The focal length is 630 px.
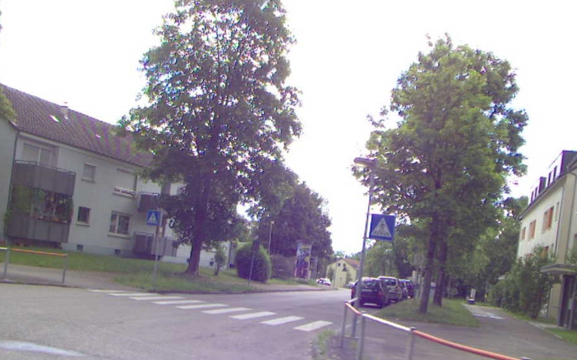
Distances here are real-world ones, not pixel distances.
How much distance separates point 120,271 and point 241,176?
1073 cm

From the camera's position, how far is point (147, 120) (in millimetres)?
34504

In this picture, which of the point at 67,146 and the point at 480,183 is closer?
the point at 480,183

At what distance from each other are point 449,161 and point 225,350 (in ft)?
48.3

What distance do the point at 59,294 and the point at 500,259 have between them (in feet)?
225

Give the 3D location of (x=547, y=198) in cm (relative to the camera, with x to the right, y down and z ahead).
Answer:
(1974, 142, 4848)

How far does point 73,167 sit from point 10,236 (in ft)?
18.8

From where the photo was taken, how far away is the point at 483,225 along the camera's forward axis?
24336 millimetres

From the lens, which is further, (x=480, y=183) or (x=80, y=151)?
(x=80, y=151)

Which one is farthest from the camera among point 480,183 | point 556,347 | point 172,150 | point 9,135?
point 172,150

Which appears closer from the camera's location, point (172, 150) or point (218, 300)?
point (218, 300)

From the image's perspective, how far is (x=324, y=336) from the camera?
13.5m

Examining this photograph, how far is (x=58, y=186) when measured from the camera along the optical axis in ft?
115

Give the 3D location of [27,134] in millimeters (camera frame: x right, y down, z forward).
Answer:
(-14125, -2308, 34748)

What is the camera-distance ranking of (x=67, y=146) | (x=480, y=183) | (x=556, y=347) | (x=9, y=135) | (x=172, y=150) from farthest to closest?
(x=172, y=150) → (x=67, y=146) → (x=9, y=135) → (x=480, y=183) → (x=556, y=347)

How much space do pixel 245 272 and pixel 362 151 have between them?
2146 centimetres

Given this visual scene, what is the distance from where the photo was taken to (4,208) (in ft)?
111

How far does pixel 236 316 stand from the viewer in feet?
57.1

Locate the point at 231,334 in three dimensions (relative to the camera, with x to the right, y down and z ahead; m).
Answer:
(-1.23, 3.15, 13.10)

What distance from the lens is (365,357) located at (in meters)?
11.2

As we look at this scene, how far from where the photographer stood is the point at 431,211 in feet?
73.5

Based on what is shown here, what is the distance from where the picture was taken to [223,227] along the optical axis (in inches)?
1409

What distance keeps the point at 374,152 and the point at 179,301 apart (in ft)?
32.1
